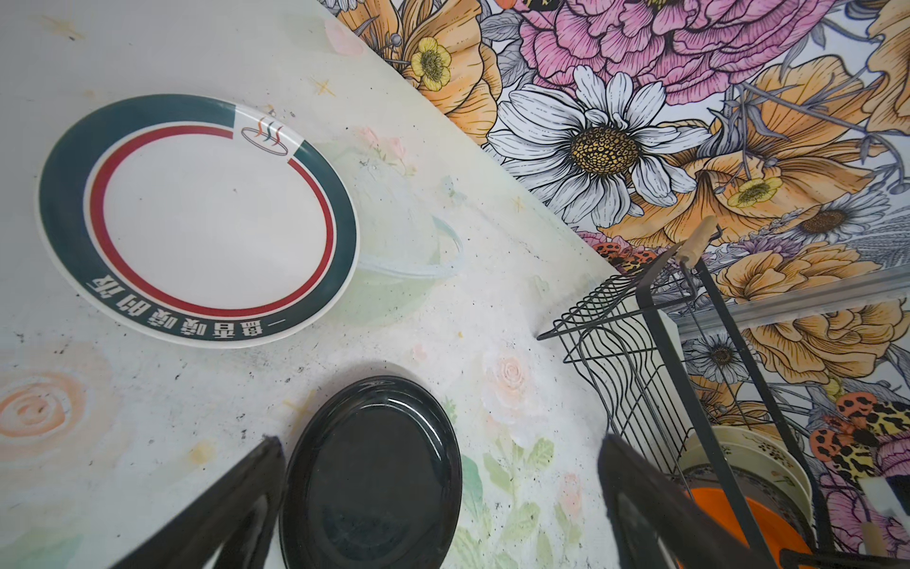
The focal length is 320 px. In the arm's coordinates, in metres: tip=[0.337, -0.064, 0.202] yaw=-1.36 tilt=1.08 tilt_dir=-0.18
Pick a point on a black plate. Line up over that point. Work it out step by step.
Black plate: pixel (374, 473)
Going straight down, the gripper lands at: (284, 459)
Error right in the picture ≈ 0.066 m
Error up in the picture ≈ -0.011 m
Picture right, in the arm's axes = (cos(yaw), sin(yaw)) = (cos(-1.36), sin(-1.36)) = (0.209, -0.978)
Picture up, in the arm's axes = (-sin(yaw), cos(yaw)) = (0.978, 0.209)
Move = error right · picture right + error up · picture up = 0.066 · (0.209, -0.978) + (-0.011) · (0.978, 0.209) = (0.003, -0.067) m
New position = tip + move = (0.337, -0.064) + (0.003, -0.067) = (0.340, -0.131) m
Distance to move = √(0.003² + (-0.067)²) = 0.067 m
Lined up before the move (within 0.02 m)? 0.067 ≥ 0.02, so no
